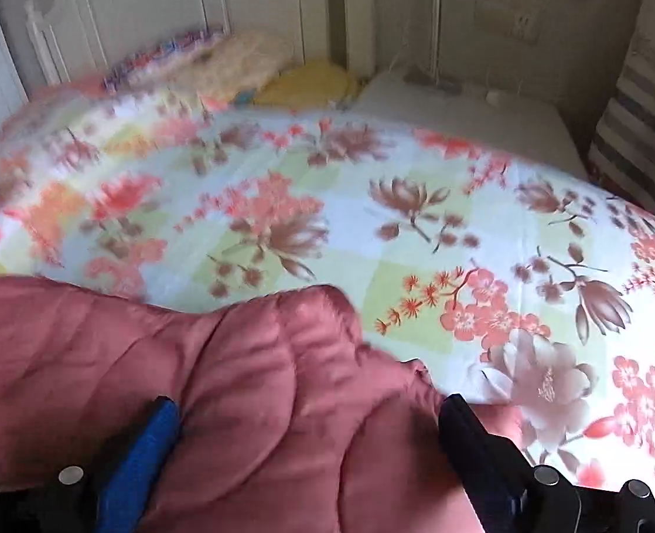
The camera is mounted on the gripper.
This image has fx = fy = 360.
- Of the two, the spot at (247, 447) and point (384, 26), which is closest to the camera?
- The spot at (247, 447)
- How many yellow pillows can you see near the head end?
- There is one yellow pillow.
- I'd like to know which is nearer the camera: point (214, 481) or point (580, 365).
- Point (214, 481)
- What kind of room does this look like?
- A bedroom
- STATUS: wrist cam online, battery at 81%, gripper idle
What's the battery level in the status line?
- 81%
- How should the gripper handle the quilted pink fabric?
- Pinch a fold of it gently and lift slowly so it doesn't snag or slip.
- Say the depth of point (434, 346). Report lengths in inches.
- About 8.4 inches
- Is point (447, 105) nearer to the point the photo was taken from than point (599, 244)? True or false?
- False
